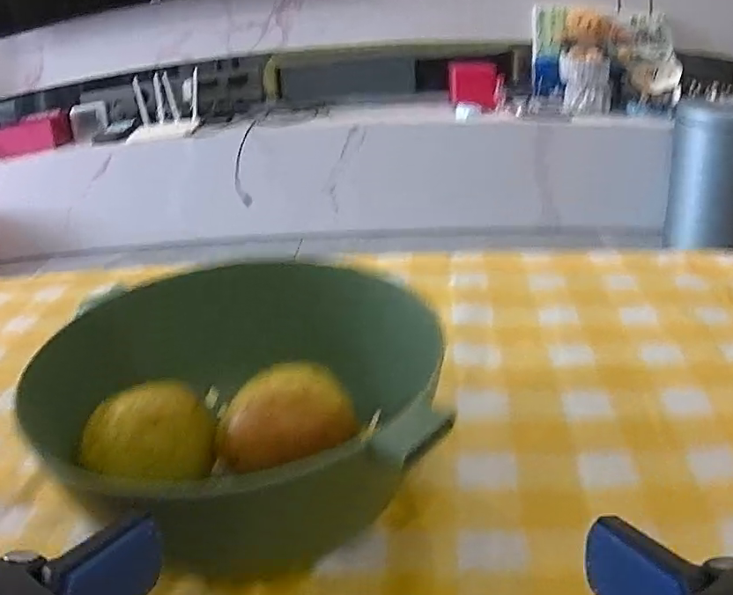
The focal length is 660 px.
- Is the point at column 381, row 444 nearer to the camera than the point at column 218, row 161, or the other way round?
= point at column 381, row 444
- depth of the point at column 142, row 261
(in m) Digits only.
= 1.73
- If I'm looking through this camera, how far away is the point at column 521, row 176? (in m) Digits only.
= 1.67
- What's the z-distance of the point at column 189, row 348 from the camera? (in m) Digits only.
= 0.37
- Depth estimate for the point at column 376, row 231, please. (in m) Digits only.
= 1.77
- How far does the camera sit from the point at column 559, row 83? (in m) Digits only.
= 1.76
